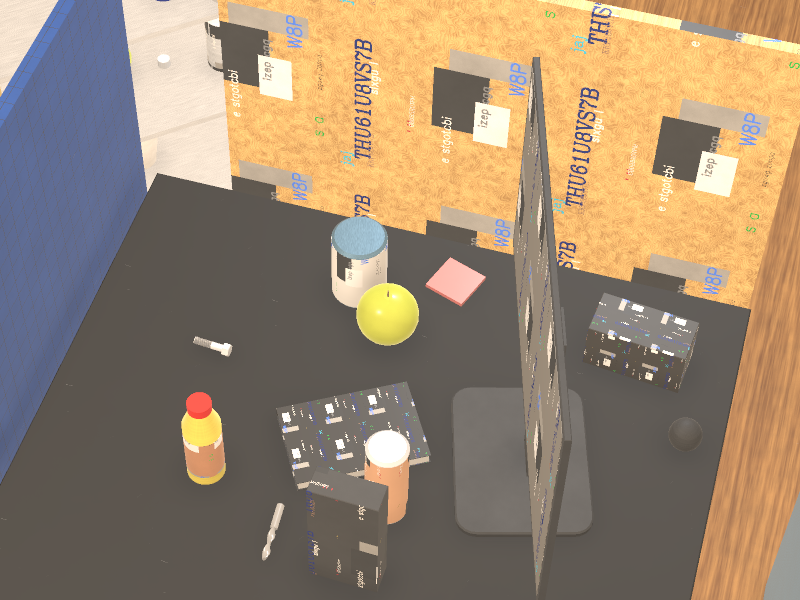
Input: Is distance camera to the monitor located at (500, 409) smaller than 100 cm?
Output: Nope.
Input: Where along the depth axis is the can located at (358, 258), counting from the camera? No need to be exact. Reply in plain English.
Output: 232 cm from the camera.
Input: What's farther from the viewpoint: the point at (381, 214) or the box located at (347, 528)? Reply in plain English.
Output: I think the point at (381, 214).
Input: When you look at this picture and think about how far things are from the camera, which would you say is nearer, the point at (330, 574) or the point at (145, 162)? Reply in plain English.
Output: Looks like the point at (330, 574).
Input: need distance the box located at (347, 528) to the monitor located at (500, 409)
No need to be exact. Reply in plain English.
Output: My estimate is 34 cm.
Input: If I'm looking through this camera, how far away is the bolt located at (214, 346)? No need to be exact. Reply in plain English.
Output: It's 235 cm away.
Input: Depth of the point at (395, 355) from the viewer? No need to be exact. Reply in plain English.
Output: Approximately 236 cm.
